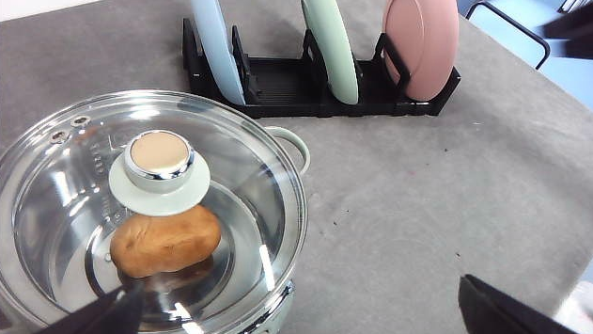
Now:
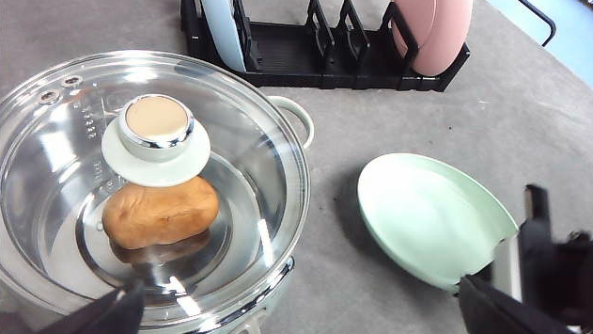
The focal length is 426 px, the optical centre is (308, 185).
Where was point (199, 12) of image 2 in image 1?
[200, 51]
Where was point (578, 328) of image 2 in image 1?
out of view
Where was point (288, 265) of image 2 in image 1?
[288, 288]
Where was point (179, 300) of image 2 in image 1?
[184, 325]
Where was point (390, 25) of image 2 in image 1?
[382, 55]
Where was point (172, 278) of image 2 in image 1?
[177, 304]
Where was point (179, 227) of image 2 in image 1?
[182, 254]
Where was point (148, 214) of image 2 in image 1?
[154, 243]
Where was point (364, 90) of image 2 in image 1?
[359, 117]
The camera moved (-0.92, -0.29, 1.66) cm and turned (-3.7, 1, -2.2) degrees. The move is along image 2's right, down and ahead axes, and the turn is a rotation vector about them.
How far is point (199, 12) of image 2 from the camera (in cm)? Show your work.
Same point in image 1: (200, 51)
Lens distortion: small
Without the rotation = (200, 51) rotated by (3.7, -1, 2.2) degrees = (195, 15)
Parallax in x = 195 - 199 = -4 px, too small to triangulate
Depth by eye ≈ 61.6 cm
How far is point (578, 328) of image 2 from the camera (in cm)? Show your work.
Same point in image 1: out of view, so can't triangulate
Depth by eye ≈ 30.5 cm
